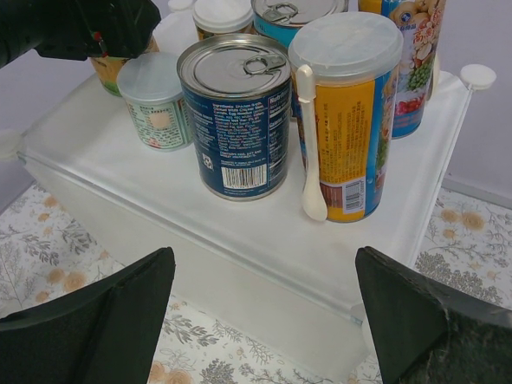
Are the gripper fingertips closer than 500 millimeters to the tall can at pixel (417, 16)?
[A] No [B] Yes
B
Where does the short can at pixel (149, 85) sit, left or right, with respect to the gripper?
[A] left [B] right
A
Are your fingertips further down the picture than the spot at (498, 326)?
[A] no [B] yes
A
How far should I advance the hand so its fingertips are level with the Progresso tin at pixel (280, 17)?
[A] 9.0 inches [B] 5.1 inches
A
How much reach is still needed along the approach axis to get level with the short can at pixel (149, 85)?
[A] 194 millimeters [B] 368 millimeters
A
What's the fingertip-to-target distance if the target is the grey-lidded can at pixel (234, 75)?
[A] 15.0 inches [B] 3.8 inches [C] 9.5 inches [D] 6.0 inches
D
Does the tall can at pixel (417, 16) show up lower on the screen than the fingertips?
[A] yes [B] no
B
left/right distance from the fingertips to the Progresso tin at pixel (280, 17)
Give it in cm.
right: 1.1 centimeters
